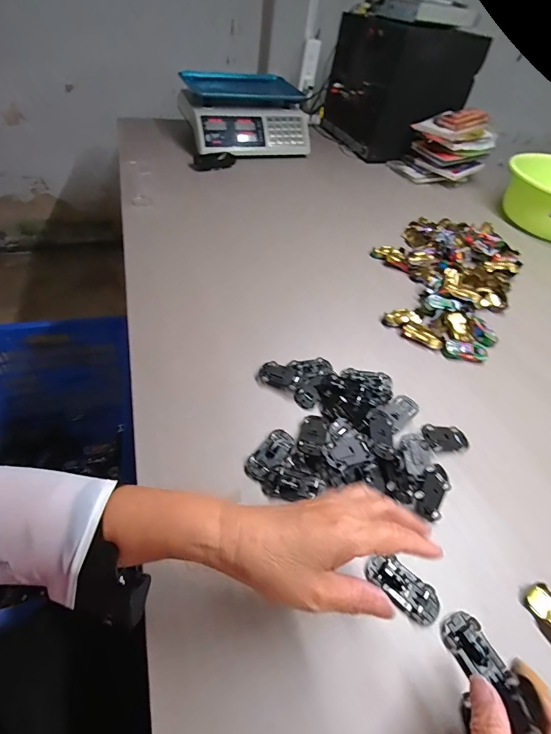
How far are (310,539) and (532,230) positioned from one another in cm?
95.7

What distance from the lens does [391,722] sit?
11.65 inches

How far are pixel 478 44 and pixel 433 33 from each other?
142mm

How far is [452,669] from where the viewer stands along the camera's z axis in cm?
32.1

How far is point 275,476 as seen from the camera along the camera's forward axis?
0.39 meters

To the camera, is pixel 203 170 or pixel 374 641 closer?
pixel 374 641

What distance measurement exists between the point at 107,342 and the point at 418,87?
3.701 feet

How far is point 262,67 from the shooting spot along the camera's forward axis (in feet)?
4.61

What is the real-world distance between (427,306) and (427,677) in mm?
494

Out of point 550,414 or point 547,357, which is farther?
point 547,357

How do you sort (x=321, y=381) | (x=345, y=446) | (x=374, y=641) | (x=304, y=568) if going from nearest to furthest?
1. (x=304, y=568)
2. (x=374, y=641)
3. (x=345, y=446)
4. (x=321, y=381)

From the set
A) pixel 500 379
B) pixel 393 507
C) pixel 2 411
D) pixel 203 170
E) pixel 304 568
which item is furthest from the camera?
pixel 2 411

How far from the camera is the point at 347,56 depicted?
42.58 inches

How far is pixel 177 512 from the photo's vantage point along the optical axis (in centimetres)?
25.5

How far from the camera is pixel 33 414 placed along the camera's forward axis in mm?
1117

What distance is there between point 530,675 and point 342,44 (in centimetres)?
145.2

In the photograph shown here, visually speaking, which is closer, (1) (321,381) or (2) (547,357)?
(1) (321,381)

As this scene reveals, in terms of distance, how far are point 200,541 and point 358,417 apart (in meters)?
0.26

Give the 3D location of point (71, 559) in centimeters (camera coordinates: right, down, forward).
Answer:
(-13.9, 12.9, 24.4)

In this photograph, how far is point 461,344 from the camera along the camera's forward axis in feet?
1.84

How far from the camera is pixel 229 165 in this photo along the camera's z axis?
92.5 centimetres

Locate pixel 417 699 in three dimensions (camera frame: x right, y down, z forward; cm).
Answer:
(11.0, 26.1, 30.7)

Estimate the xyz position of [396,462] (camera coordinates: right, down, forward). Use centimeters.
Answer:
(13.1, 10.3, 41.1)
